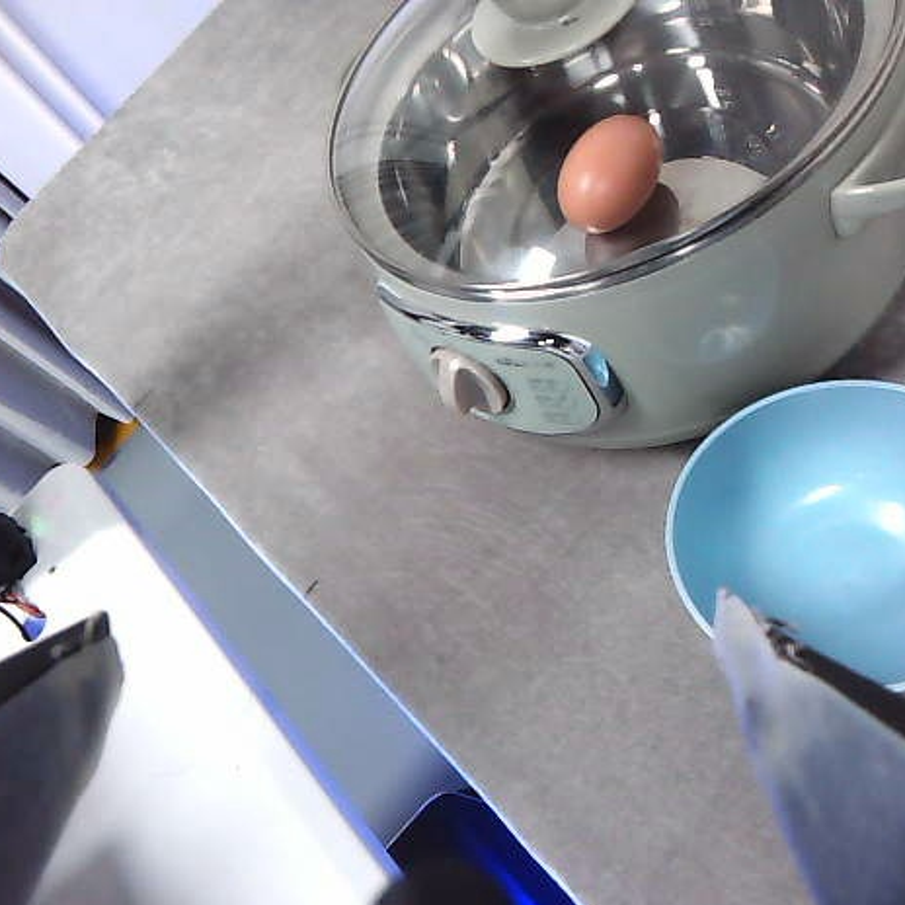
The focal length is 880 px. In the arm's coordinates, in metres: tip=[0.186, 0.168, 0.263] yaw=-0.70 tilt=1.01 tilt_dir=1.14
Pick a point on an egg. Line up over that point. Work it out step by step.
Egg: pixel (609, 174)
Where the gripper would land: (683, 886)
Gap right in the image ≈ 0.024 m (as if seen from straight overhead; perspective puts the point's pixel left of the landing spot)
Gap up in the image ≈ 0.276 m
Image right, in the arm's axes = (cos(yaw), sin(yaw)) = (cos(-0.70), sin(-0.70)) = (0.765, -0.644)
Image up, in the arm's axes = (-sin(yaw), cos(yaw)) = (0.644, 0.765)
Move = gap right * image right + gap up * image up = 0.024 * (0.765, -0.644) + 0.276 * (0.644, 0.765) = (0.196, 0.196) m
New position = tip + move = (0.186, 0.168) + (0.196, 0.196) = (0.382, 0.364) m
Distance to move = sqrt(0.196^2 + 0.196^2) = 0.277 m
Lined up already (within 0.02 m)? 0.277 >= 0.02, so no
